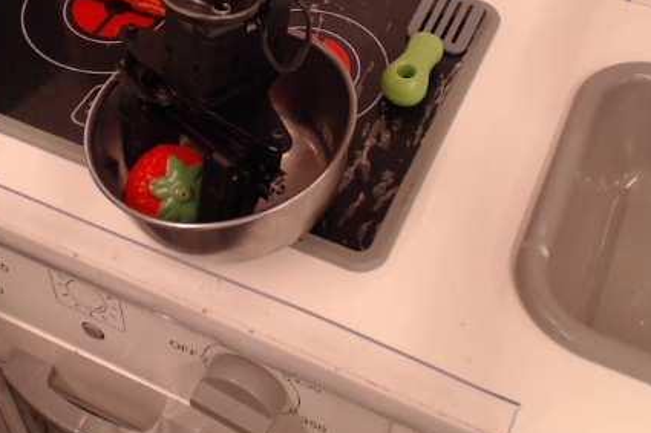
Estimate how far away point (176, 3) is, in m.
0.349
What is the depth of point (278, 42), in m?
0.389
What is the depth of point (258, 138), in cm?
36.2
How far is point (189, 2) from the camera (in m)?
0.351
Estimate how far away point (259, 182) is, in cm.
37.3
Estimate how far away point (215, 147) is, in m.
0.387
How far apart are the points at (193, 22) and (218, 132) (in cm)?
6.1
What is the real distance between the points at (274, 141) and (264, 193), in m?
0.024
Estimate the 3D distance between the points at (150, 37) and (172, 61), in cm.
3.6
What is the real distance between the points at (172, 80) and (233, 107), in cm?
2.8
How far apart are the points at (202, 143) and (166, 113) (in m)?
0.025
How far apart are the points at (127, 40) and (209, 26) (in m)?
0.066
